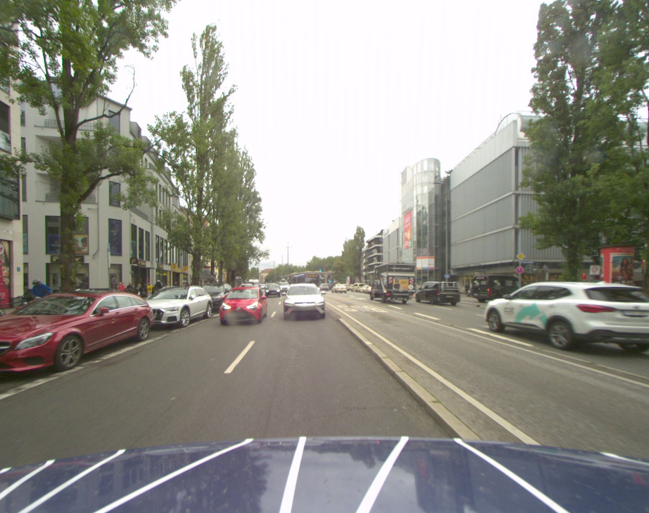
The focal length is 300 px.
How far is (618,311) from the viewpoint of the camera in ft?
21.0

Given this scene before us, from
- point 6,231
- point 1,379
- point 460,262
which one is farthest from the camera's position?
point 460,262

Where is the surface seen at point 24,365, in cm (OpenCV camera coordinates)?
(-490, 176, 442)

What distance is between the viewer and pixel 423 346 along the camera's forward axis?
24.7 feet

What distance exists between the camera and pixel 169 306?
33.7ft

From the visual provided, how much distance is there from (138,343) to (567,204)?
25712mm

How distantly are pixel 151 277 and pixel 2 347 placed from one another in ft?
114

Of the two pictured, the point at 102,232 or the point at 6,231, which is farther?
the point at 102,232

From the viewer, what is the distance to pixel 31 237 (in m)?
25.6

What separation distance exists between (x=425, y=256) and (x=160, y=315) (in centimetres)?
4970

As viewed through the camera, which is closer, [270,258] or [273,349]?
[273,349]

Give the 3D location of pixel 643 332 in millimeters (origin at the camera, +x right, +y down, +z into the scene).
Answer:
(5949, 1457, 6005)

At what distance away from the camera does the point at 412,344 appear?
24.9ft

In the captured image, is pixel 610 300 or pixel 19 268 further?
pixel 19 268

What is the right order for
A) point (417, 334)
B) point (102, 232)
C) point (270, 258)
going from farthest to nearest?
point (270, 258) > point (102, 232) > point (417, 334)

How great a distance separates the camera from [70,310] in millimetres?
6831

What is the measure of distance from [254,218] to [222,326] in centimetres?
5322

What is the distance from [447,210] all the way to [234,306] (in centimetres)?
3458

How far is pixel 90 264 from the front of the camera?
26.5 metres

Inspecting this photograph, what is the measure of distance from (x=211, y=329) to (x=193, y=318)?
1.05 m

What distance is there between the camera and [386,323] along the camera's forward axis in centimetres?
1189

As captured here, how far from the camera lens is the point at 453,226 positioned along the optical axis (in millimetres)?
53416

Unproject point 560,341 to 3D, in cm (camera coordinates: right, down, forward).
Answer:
(566, 208, 755)
